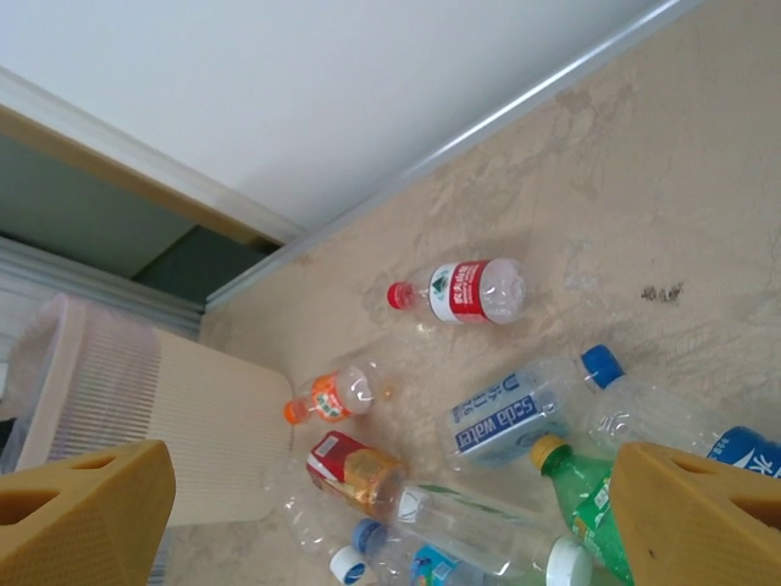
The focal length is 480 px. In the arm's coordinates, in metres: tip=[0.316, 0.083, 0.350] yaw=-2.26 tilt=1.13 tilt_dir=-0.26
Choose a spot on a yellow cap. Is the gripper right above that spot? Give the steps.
Yellow cap: pixel (546, 444)
Going straight down, the gripper lands at: (732, 526)
Offset right in the picture ~ -0.103 m
Offset up in the picture ~ 0.059 m
Picture right, in the arm's axes = (cos(yaw), sin(yaw)) = (cos(-2.26), sin(-2.26)) = (-0.636, -0.772)
Picture up, in the arm's axes = (-sin(yaw), cos(yaw)) = (0.772, -0.636)
Move = offset right * picture right + offset up * picture up = -0.103 * (-0.636, -0.772) + 0.059 * (0.772, -0.636) = (0.111, 0.042) m
Goal = tip + move = (0.316, 0.083) + (0.111, 0.042) = (0.427, 0.125) m
Length of the move = sqrt(0.111**2 + 0.042**2) = 0.119 m
Lined up (within 0.02 m)? 0.119 >= 0.02, so no
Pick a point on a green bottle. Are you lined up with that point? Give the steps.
Green bottle: pixel (581, 479)
Going straight down, the gripper lands at: (732, 526)
Offset right in the picture ~ -0.076 m
Offset up in the picture ~ 0.031 m
Picture right, in the arm's axes = (cos(yaw), sin(yaw)) = (cos(-2.26), sin(-2.26)) = (-0.636, -0.772)
Picture up, in the arm's axes = (-sin(yaw), cos(yaw)) = (0.772, -0.636)
Move = offset right * picture right + offset up * picture up = -0.076 * (-0.636, -0.772) + 0.031 * (0.772, -0.636) = (0.072, 0.039) m
Goal = tip + move = (0.316, 0.083) + (0.072, 0.039) = (0.388, 0.122) m
Length of the move = sqrt(0.072**2 + 0.039**2) = 0.082 m
Lined up (within 0.02 m)? 0.082 >= 0.02, so no
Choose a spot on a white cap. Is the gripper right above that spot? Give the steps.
White cap: pixel (570, 564)
Going straight down, the gripper lands at: (732, 526)
Offset right in the picture ~ -0.092 m
Offset up in the picture ~ -0.023 m
Picture right, in the arm's axes = (cos(yaw), sin(yaw)) = (cos(-2.26), sin(-2.26)) = (-0.636, -0.772)
Picture up, in the arm's axes = (-sin(yaw), cos(yaw)) = (0.772, -0.636)
Move = offset right * picture right + offset up * picture up = -0.092 * (-0.636, -0.772) + (-0.023) * (0.772, -0.636) = (0.041, 0.086) m
Goal = tip + move = (0.316, 0.083) + (0.041, 0.086) = (0.357, 0.169) m
Length of the move = sqrt(0.041**2 + 0.086**2) = 0.095 m
Lined up (within 0.02 m)? 0.095 >= 0.02, so no
